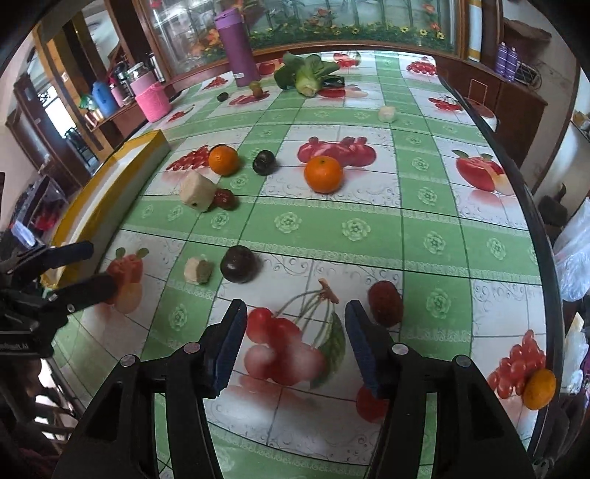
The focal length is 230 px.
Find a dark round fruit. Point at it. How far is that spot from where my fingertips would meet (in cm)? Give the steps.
Where the fingertips would meet: at (294, 308), depth ≈ 12.9 cm
Dark round fruit: at (238, 266), depth ≈ 15.5 cm
Forward = object depth − fingertip depth = 15.5 − 12.9 = 2.6 cm
Right of the fingertips ≈ -3.9 cm
Down from the fingertips ≈ -2.2 cm
Distance = √(forward² + right² + down²) = √(2.6² + (-3.9)² + (-2.2)²) = 5.2 cm
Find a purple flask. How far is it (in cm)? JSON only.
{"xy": [240, 69], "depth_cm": 40.5}
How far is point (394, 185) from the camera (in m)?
0.193
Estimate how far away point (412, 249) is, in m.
0.156
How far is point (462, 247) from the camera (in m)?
0.147
